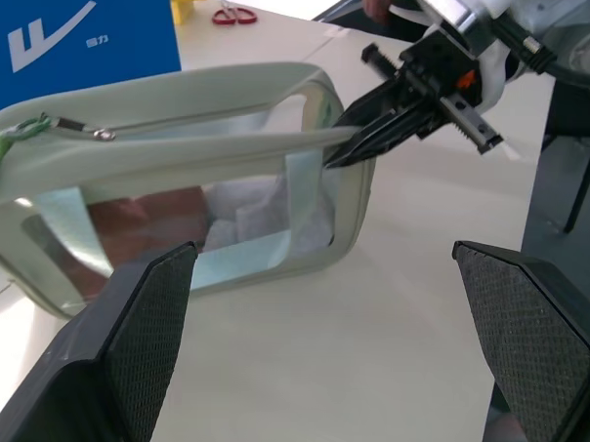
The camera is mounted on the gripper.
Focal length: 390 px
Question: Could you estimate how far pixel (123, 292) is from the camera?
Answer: Approx. 2.7 in.

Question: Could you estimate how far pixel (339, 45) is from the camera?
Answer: Approx. 27.8 in.

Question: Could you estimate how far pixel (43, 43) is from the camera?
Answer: Approx. 16.3 in.

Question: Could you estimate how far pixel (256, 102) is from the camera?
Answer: Approx. 10.5 in.

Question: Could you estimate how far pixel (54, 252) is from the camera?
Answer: Approx. 9.5 in.

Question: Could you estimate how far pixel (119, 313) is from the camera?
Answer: Approx. 2.5 in.

